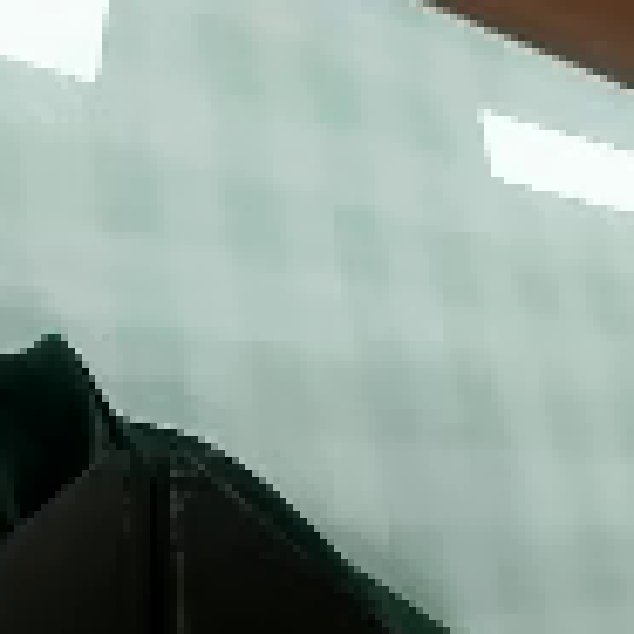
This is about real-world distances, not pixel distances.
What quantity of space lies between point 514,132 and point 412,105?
0.098m

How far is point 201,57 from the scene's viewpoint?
0.718 m

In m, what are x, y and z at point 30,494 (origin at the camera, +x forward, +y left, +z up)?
(0.549, 0.096, -0.060)

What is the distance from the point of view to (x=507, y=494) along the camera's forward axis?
2.649 ft

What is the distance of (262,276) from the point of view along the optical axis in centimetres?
70.7

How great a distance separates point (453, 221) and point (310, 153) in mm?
112

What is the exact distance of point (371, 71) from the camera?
2.715ft

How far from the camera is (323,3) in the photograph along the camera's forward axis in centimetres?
81.3

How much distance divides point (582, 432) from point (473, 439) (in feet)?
0.351

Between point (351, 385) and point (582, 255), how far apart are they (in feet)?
0.848

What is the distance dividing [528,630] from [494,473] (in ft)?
0.246

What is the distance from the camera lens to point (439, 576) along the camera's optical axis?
0.744m

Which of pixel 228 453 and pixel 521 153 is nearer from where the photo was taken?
pixel 228 453

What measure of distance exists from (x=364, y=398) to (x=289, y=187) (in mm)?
101

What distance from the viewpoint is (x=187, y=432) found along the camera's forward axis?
642 mm

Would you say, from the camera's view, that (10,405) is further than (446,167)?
No

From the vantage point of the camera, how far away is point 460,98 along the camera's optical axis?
0.890 m

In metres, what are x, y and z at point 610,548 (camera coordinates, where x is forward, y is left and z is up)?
(0.868, -0.151, -0.120)

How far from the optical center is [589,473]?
0.875m

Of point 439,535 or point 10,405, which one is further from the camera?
point 439,535

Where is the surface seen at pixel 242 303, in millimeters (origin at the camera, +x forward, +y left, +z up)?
(690, 32, 6)
